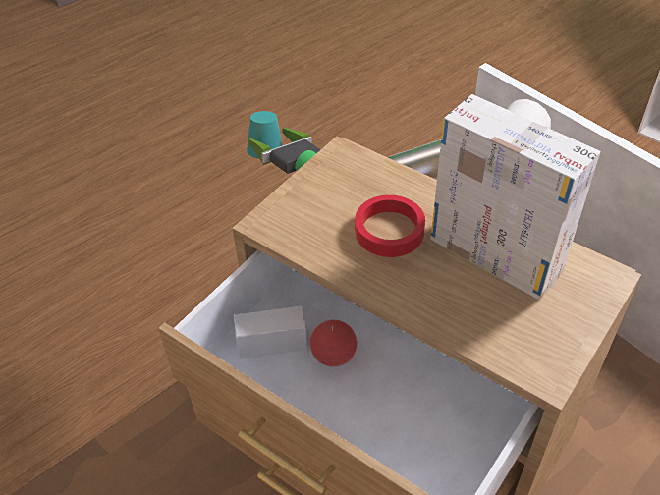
**Question:** How far into the scene is the block @ (270, 332), counting from the camera? (in centimeters) Format: JSON
**Answer:** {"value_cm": 102.7}

**Question:** Find the distance between the cup @ (263, 131) and the camera. (in centimeters) Format: JSON
**Answer:** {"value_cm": 159.2}

**Question:** Tell me the distance from the viewpoint to the box @ (510, 193). (in centimeters) Format: JSON
**Answer:** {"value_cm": 87.2}

**Question:** Would you say the point at (299, 407) is behind the point at (189, 302), depth-wise, from the camera's view? Format: JSON
**Answer:** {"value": false}

**Question:** Compute the norm of the vector from the box @ (510, 193) to the point at (282, 191). (in centimeters) Format: JSON
**Answer:** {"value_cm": 36.0}

